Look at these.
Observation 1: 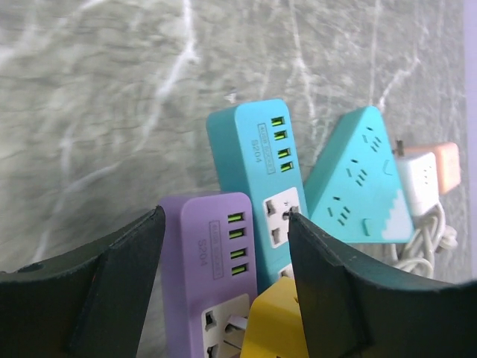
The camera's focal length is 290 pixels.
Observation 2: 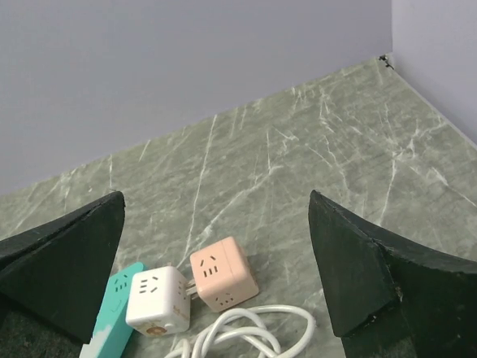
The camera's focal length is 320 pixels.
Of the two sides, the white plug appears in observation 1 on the right.
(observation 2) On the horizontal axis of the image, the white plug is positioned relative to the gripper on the left.
